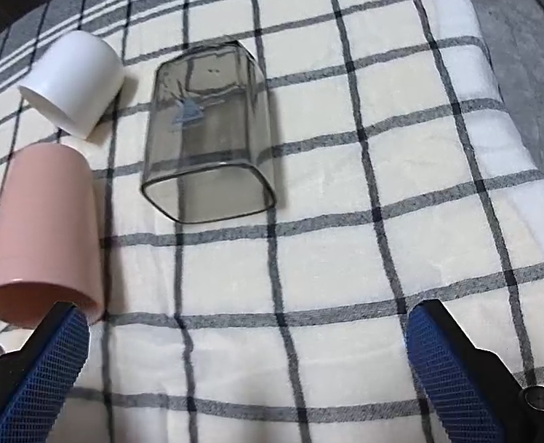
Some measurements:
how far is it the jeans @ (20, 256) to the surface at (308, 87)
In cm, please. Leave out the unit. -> No jeans in view.
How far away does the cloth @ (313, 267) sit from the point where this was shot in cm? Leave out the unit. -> 23.6
